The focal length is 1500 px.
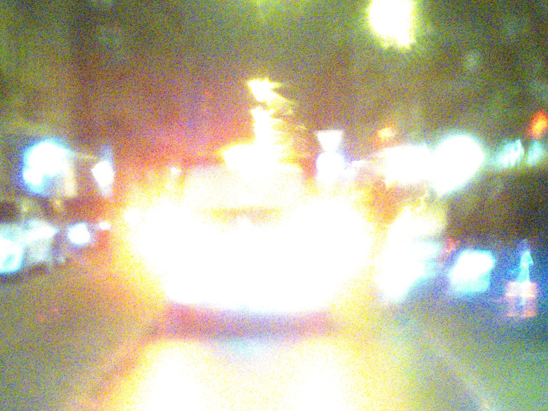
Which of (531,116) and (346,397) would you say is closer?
(346,397)

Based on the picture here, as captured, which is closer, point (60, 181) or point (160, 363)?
point (160, 363)

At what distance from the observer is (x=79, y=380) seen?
39.6ft

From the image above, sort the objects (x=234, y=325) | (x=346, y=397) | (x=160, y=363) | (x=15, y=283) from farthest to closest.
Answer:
1. (x=15, y=283)
2. (x=234, y=325)
3. (x=160, y=363)
4. (x=346, y=397)

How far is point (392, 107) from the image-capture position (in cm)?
5070

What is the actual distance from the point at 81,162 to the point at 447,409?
5229 cm

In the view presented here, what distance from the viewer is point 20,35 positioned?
47.2 metres

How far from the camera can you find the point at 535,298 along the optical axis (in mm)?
14492

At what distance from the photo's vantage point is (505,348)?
47.0 ft

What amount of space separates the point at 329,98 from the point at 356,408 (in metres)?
40.5

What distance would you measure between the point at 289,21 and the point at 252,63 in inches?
73.9

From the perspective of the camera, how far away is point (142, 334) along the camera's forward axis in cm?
1568

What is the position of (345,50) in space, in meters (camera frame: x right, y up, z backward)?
(2.40, 5.20, -50.75)

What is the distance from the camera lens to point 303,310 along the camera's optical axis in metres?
16.0

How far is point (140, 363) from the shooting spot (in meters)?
13.1

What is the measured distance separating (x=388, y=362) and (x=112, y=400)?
3269 mm

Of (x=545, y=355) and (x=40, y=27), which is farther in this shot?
(x=40, y=27)

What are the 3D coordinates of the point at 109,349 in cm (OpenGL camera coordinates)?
(-159, -138, -1445)

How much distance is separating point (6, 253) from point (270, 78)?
26419 mm

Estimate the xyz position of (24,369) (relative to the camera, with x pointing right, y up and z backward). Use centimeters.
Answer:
(-211, -138, -1268)

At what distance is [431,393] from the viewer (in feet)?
37.4

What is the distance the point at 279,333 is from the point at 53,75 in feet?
129

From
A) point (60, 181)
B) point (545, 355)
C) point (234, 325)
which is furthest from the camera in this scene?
point (60, 181)
